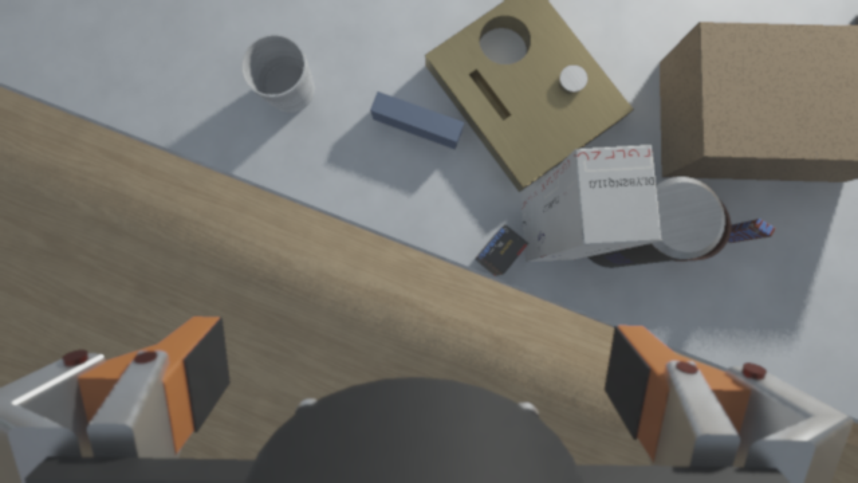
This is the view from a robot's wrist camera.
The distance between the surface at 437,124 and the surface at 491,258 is 13.2 cm.
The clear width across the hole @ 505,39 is 4.7 cm.
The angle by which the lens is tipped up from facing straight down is 6 degrees.
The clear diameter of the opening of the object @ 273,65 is 5.2 cm.
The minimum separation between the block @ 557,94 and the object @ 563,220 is 0.9 cm.
